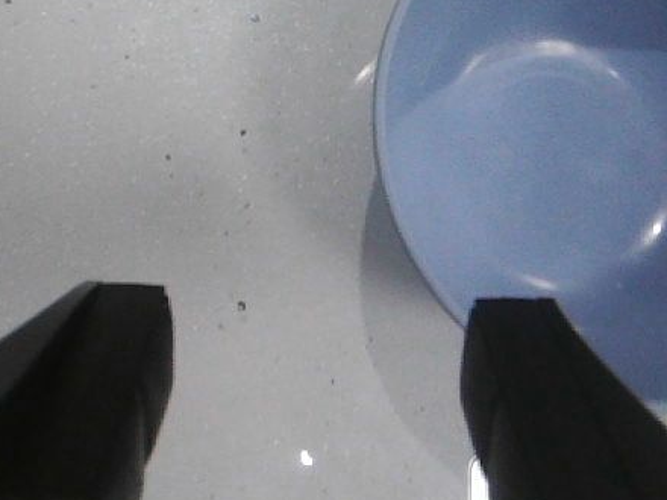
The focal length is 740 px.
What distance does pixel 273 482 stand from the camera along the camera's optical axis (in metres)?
0.228

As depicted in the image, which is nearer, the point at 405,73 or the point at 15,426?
the point at 15,426

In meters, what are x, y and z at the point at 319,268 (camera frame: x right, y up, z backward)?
(-0.004, -0.006, -0.233)

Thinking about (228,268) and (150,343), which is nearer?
(150,343)

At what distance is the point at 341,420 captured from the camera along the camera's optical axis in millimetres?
232

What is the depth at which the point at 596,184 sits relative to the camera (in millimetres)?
247

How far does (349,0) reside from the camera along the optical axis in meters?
0.240

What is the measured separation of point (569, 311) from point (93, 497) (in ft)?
0.620

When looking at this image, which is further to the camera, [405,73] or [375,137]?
[405,73]

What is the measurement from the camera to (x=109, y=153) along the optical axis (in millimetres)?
227

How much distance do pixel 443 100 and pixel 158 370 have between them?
0.525 ft

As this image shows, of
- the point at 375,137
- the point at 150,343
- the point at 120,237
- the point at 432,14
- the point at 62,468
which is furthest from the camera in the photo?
the point at 120,237

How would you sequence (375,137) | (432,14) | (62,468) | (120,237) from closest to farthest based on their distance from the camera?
(62,468) < (375,137) < (432,14) < (120,237)

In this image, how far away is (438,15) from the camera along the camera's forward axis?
210 mm

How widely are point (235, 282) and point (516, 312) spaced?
0.441 ft

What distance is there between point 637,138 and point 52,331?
0.694 ft

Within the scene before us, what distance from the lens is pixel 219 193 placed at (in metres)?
0.231

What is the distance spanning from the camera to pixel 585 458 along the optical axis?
0.268 ft

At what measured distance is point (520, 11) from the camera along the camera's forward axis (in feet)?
0.751

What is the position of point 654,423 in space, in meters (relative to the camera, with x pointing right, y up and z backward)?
(0.036, -0.019, -0.086)

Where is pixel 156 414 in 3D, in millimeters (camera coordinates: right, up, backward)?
(-25, -23, -108)

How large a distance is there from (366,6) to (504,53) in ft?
0.160

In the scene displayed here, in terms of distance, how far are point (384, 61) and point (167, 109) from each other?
81 mm
